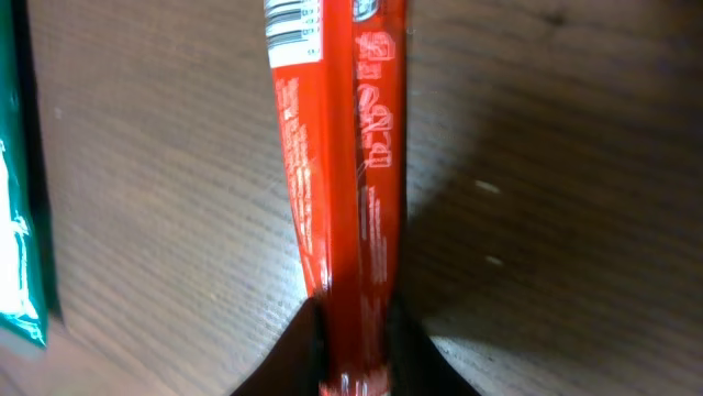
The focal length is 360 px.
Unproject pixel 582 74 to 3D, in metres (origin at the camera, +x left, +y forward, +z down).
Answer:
(-0.046, 0.069, -0.024)

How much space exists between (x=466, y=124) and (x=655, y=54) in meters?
0.03

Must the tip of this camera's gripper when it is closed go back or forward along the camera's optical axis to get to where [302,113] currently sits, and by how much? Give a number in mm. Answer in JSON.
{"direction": "back", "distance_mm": 18}

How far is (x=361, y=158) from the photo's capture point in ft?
0.25

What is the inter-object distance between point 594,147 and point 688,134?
1.5 centimetres

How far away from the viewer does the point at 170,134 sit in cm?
10.9

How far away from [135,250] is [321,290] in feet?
0.28

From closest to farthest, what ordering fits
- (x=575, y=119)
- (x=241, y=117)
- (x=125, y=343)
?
(x=575, y=119)
(x=241, y=117)
(x=125, y=343)

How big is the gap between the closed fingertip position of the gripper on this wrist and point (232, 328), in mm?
47

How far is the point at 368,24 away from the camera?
73mm

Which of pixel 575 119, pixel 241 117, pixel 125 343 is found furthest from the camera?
pixel 125 343

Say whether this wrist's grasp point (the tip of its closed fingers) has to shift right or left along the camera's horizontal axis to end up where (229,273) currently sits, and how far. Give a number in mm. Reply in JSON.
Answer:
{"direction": "left", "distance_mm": 38}

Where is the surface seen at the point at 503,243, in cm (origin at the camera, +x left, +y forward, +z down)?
(-3.5, 8.1, 1.1)

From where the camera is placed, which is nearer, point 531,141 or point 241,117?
point 531,141

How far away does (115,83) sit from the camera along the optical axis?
11.3 cm

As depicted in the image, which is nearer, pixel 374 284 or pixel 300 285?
pixel 374 284

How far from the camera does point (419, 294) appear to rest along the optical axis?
0.09 m

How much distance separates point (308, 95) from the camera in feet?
0.25

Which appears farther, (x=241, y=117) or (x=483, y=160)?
(x=241, y=117)

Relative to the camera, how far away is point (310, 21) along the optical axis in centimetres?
7.3

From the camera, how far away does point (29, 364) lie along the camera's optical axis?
0.18m

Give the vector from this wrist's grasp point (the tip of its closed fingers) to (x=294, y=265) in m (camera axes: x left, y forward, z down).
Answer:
(0.015, 0.009, -0.015)

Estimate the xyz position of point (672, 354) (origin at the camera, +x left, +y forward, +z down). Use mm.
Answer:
(-68, 74, 33)

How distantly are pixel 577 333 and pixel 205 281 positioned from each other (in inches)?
4.21

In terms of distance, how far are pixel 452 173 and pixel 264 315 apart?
7.3 cm

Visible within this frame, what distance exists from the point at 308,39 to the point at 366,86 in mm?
15

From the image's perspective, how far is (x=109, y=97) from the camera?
0.12m
